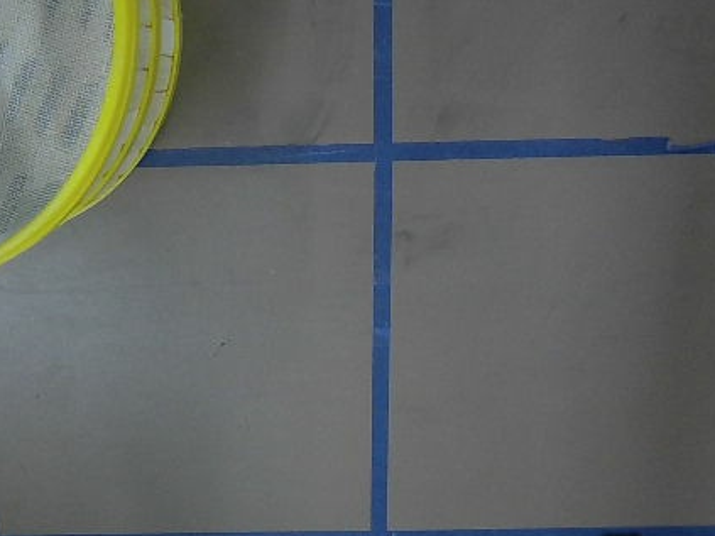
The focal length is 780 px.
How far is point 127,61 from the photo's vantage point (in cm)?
28.8

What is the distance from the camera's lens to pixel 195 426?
18.17 inches

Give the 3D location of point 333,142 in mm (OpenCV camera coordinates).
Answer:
(-13, -68, 422)

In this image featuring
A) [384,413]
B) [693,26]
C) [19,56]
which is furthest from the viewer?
[384,413]

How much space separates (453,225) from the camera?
1.436 feet

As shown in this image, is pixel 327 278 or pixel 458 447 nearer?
pixel 327 278

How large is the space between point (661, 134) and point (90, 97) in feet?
0.972

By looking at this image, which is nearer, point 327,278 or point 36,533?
point 327,278

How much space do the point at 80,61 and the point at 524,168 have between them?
0.237 m

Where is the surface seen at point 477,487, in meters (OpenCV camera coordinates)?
(0.072, 0.133, 0.482)

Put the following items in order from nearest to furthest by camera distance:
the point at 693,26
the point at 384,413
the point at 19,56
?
the point at 19,56 → the point at 693,26 → the point at 384,413

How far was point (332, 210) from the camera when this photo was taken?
0.431m

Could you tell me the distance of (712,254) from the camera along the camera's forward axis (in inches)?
17.75

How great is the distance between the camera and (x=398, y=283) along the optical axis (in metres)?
0.445

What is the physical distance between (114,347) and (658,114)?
32.8 cm

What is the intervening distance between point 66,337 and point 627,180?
327mm

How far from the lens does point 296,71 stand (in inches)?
16.17

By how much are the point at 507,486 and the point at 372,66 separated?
26.2 cm

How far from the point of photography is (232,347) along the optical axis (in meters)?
0.450

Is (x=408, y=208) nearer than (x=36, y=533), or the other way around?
(x=408, y=208)

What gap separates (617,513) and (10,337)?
379mm

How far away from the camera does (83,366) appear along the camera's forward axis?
0.447 meters

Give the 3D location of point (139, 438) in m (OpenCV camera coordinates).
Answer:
(-0.131, 0.103, 0.462)
